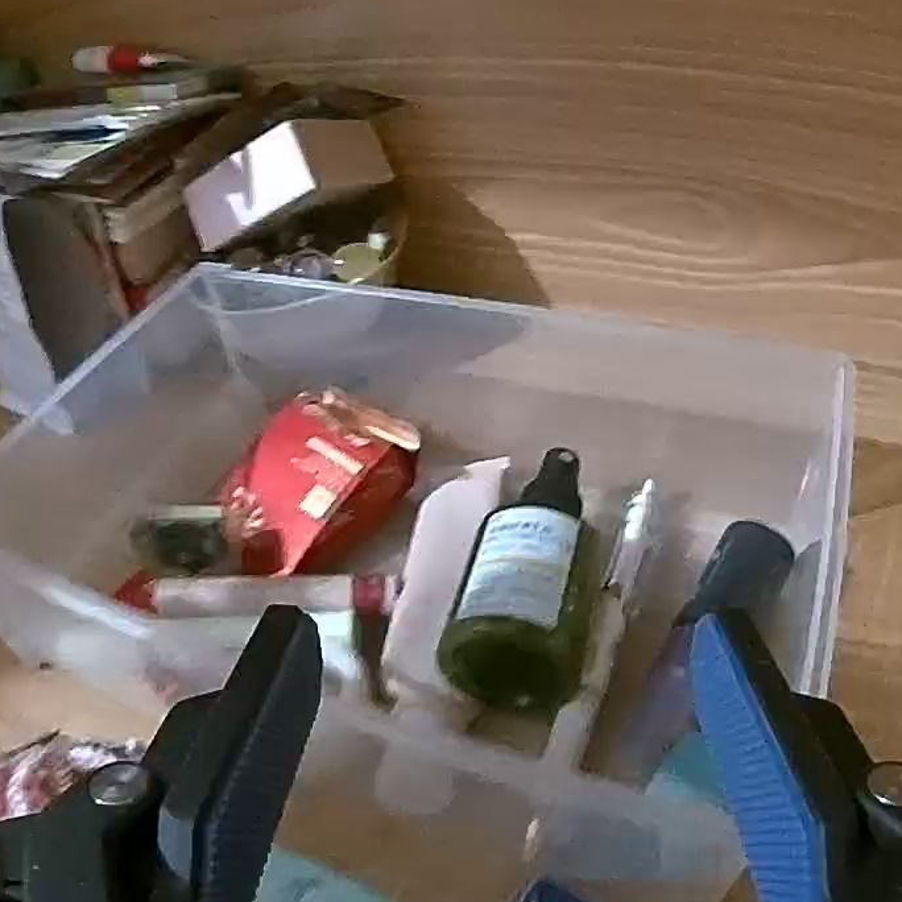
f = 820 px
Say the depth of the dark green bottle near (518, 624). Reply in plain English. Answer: Along the camera's viewing axis, the dark green bottle near (518, 624) is 21.6 cm out.
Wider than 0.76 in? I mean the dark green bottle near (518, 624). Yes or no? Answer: yes
